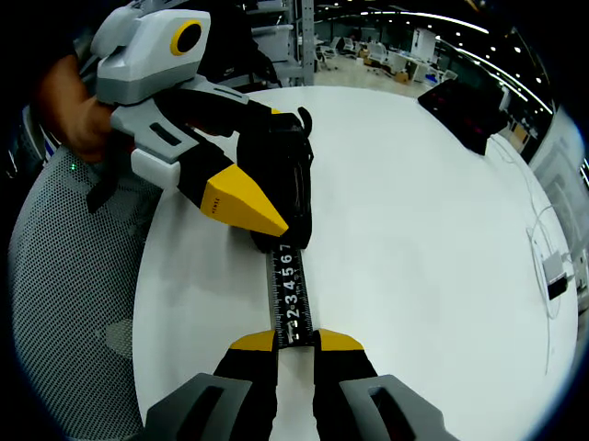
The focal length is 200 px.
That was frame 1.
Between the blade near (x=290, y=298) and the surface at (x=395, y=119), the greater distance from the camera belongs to the surface at (x=395, y=119).
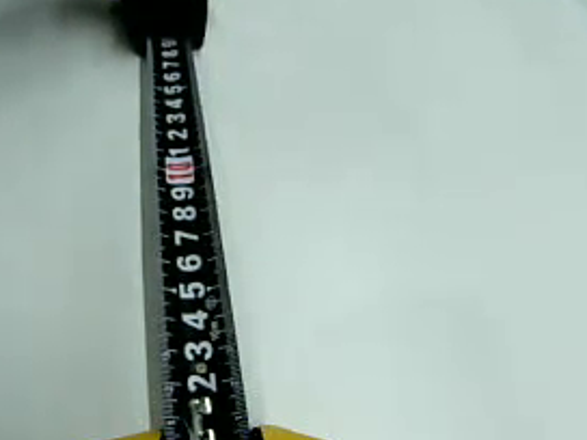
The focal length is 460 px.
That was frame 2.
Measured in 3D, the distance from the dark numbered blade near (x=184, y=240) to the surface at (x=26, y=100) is 12.3 cm.
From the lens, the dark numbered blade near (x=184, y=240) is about 15.4 cm away.
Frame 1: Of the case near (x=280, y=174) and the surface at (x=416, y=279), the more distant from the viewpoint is the surface at (x=416, y=279).
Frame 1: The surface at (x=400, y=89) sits 199.6 cm from the camera.
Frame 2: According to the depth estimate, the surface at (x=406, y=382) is 14.6 cm from the camera.
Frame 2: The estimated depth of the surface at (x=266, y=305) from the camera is 15.4 cm.
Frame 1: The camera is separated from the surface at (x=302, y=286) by 11.9 cm.
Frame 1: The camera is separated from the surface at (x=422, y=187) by 19.2 cm.
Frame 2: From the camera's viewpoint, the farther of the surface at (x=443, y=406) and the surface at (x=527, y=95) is the surface at (x=527, y=95).
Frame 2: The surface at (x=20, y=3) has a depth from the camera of 25.0 cm.
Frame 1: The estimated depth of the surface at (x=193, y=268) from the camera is 15.4 cm.
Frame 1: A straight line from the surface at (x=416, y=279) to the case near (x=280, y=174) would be 13.8 cm long.
